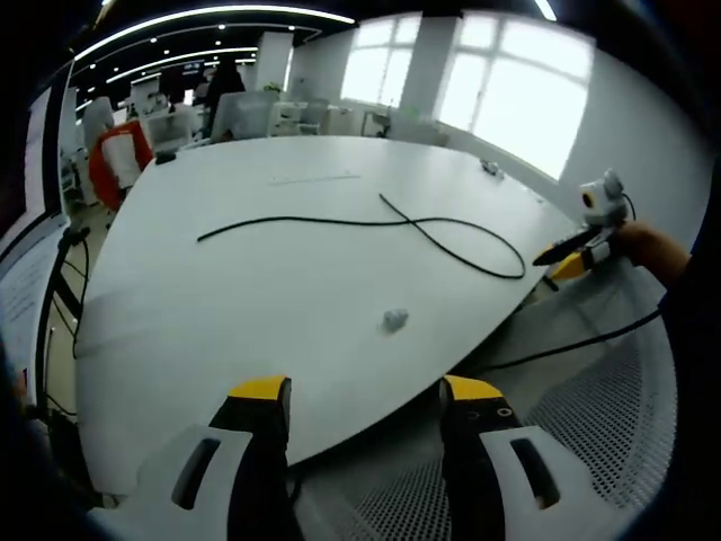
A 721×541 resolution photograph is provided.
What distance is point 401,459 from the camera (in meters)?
0.183

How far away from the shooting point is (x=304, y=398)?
0.708ft

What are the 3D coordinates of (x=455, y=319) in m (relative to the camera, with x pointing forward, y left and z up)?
(0.337, -0.138, -0.070)

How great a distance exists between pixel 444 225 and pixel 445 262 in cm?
15.6

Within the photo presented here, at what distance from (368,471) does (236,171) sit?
2.464ft

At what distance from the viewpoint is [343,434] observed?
195 millimetres

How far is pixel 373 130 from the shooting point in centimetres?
284.7

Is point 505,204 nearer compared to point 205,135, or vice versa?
point 505,204

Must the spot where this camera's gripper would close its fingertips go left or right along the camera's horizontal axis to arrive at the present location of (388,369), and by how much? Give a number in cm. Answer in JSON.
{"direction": "right", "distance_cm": 2.4}

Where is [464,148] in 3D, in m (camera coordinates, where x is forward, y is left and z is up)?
(2.136, -1.074, 1.334)

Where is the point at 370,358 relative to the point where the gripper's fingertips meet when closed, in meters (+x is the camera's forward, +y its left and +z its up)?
(0.150, -0.003, -0.041)

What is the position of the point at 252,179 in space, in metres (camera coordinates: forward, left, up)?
(0.560, 0.300, 0.252)

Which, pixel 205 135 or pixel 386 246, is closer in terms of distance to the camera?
pixel 386 246

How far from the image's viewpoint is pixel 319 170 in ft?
2.220

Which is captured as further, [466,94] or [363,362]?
[466,94]

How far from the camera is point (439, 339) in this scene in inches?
11.98

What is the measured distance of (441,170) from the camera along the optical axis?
99.4cm

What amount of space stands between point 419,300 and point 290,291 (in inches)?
7.46

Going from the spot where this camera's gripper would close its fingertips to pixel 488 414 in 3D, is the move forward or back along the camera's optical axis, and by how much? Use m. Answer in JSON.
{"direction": "back", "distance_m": 0.047}

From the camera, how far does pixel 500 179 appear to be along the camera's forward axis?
131.0 centimetres

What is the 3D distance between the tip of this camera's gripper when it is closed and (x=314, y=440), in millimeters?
133

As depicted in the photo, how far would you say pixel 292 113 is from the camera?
2756 millimetres

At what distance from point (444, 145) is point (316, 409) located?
278.9cm

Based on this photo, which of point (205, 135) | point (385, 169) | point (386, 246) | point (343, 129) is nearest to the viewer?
point (386, 246)

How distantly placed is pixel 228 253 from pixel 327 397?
0.275 metres

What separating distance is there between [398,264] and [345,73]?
4.333 meters

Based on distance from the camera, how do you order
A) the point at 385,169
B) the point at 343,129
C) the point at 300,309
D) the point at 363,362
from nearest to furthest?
the point at 363,362 → the point at 300,309 → the point at 385,169 → the point at 343,129
